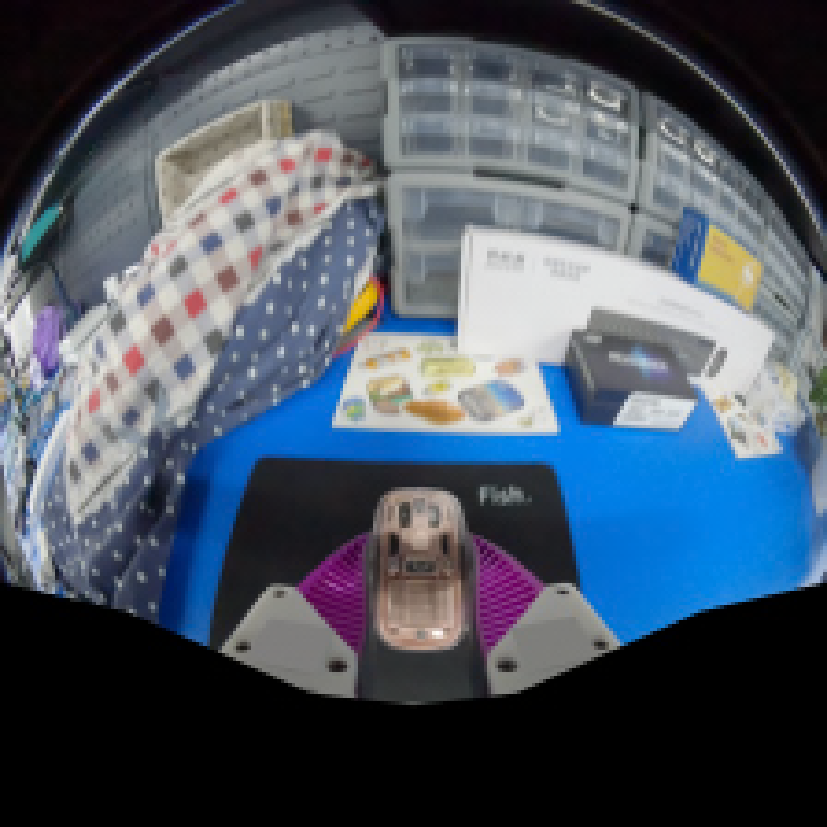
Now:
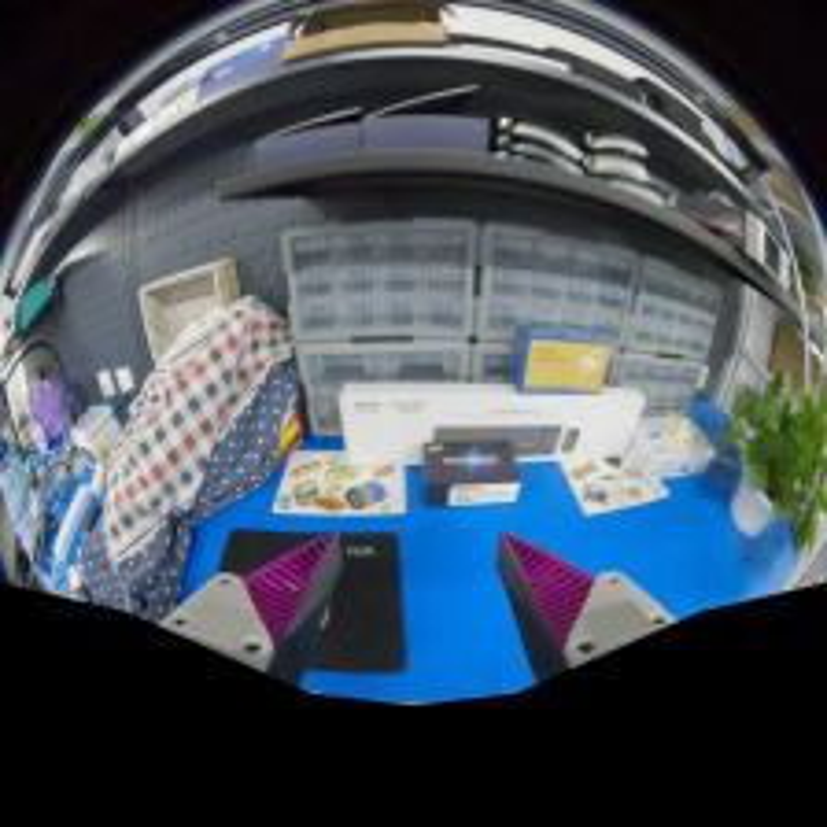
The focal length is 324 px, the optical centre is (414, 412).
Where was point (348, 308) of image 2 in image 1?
[476, 130]
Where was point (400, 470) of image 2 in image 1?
[534, 369]
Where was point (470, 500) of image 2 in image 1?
[641, 418]
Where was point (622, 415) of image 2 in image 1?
[757, 348]
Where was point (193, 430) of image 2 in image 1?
[205, 283]
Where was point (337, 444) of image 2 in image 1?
[434, 327]
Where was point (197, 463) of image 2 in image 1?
[205, 341]
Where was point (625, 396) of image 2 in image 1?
[762, 328]
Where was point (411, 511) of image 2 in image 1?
[565, 429]
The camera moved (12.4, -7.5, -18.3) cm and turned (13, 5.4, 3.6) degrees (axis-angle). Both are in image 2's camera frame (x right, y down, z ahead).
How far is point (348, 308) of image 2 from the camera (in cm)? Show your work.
Match in image 1: (476, 130)
Lens distortion: too large to triangulate
Depth ~ 47.7 cm
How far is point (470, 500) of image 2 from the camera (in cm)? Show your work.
Match in image 1: (641, 418)
Lens distortion: too large to triangulate
Depth ~ 47.0 cm
